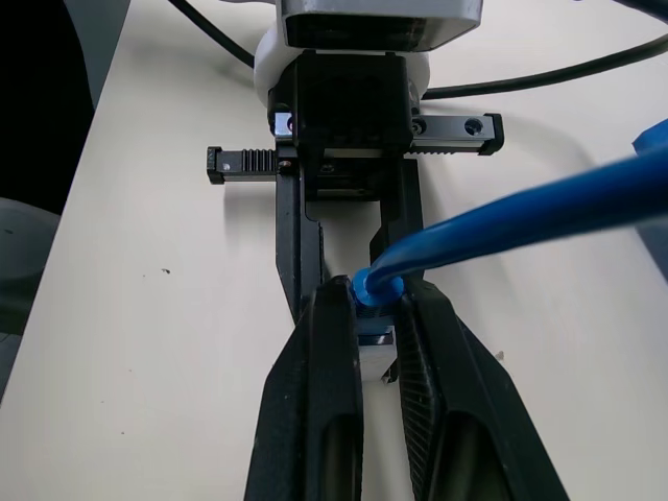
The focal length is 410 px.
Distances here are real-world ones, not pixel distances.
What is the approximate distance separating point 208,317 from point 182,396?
2.8 cm

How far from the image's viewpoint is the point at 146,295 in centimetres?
15.2

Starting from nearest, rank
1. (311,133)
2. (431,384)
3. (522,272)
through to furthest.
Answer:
(431,384) → (311,133) → (522,272)

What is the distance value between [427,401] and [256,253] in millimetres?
110

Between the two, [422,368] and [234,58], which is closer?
[422,368]

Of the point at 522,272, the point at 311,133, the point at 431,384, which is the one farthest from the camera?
the point at 522,272

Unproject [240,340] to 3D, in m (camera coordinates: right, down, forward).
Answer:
(-0.031, 0.032, 0.145)

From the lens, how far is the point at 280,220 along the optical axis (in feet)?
0.429

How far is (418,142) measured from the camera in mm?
137

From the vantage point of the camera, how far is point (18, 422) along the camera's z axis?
0.425 ft

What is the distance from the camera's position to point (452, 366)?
6.5 cm

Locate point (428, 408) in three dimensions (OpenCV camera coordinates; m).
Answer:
(0.015, 0.024, 0.063)

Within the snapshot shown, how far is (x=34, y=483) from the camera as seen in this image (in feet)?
0.401

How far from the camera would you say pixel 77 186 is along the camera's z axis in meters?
0.172

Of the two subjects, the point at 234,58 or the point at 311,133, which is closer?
the point at 311,133

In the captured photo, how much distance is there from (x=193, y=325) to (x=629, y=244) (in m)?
0.188

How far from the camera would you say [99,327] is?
0.145 metres

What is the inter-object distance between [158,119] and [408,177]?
0.126m

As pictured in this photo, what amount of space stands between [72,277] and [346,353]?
0.430ft

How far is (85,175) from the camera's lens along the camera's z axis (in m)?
0.175

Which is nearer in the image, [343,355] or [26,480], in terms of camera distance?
[343,355]

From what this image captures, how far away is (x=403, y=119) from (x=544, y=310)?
0.097 m

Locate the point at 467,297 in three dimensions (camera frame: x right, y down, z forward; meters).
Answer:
(0.054, 0.019, 0.162)
